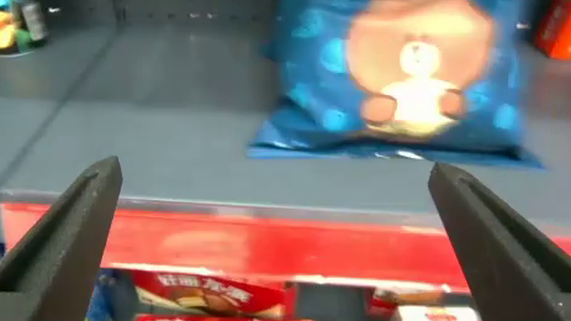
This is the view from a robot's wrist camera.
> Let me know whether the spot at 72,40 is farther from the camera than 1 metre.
Nope
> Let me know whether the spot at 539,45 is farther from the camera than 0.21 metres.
Yep
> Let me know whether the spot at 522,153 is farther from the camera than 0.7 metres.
Nope
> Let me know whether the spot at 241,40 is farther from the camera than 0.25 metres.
Yep
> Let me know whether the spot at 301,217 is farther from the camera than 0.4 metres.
Nope
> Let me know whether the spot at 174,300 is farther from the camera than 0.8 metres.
Nope
